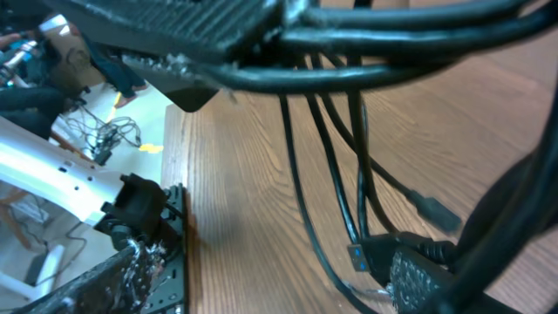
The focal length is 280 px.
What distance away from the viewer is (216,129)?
0.733 m

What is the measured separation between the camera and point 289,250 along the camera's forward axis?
0.439 meters

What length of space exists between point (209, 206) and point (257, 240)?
135 mm

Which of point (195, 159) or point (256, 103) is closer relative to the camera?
point (195, 159)

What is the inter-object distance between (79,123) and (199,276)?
313.3 cm

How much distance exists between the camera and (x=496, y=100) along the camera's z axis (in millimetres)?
553

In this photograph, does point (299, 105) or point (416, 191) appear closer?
point (416, 191)

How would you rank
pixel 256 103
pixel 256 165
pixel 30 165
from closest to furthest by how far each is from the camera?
pixel 30 165 → pixel 256 165 → pixel 256 103

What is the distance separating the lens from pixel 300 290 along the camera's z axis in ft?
1.284

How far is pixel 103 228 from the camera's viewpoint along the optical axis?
36.1cm

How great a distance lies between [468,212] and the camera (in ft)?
1.340

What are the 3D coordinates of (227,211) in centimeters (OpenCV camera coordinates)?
(-9.1, 10.4, 52.8)

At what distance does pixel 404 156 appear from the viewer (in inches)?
20.20

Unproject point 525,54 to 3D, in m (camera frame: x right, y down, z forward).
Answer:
(0.510, -0.208, 0.578)

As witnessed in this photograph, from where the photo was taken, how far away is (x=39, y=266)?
1650 millimetres

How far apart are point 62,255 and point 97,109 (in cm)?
201.3

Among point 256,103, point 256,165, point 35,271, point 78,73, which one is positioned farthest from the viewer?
point 78,73

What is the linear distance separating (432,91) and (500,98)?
12.1cm

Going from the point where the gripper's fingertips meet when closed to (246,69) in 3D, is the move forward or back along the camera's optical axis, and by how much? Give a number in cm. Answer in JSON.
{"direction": "back", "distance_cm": 3.7}

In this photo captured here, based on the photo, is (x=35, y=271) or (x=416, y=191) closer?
(x=416, y=191)

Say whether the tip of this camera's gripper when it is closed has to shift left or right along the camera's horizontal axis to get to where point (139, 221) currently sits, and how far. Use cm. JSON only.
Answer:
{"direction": "left", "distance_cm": 17.7}

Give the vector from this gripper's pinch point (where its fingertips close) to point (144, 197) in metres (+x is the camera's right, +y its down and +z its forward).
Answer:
(-0.179, 0.022, 0.287)

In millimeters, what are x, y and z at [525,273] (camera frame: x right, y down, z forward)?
(299, 142, 339)

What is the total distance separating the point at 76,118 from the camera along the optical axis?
294.9 centimetres

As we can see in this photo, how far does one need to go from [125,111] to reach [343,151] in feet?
10.173

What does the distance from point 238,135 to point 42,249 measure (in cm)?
184.2

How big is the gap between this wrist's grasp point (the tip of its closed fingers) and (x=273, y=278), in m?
0.350
